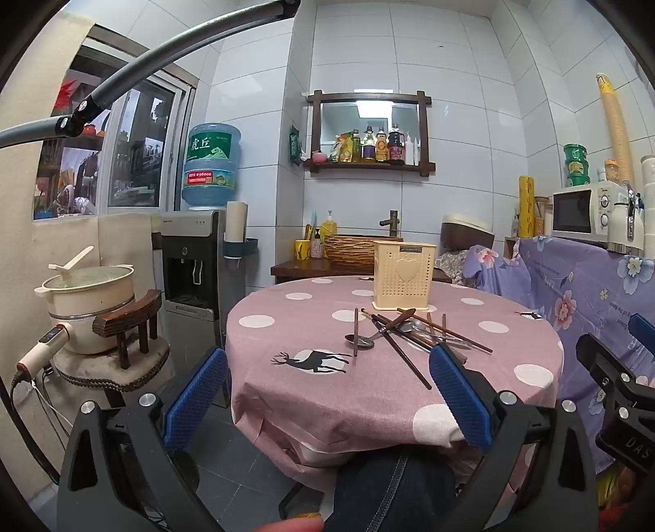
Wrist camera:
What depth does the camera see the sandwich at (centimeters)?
I don't see a sandwich.

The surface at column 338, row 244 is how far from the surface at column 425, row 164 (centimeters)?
My estimate is 73.0 centimeters.

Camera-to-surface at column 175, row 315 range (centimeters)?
About 101.2 centimeters from the camera.

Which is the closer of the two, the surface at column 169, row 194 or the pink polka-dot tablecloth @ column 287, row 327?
That would be the pink polka-dot tablecloth @ column 287, row 327.

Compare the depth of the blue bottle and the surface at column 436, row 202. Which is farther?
The surface at column 436, row 202 lies farther out.

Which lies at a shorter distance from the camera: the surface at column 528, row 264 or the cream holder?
The cream holder sits closer.

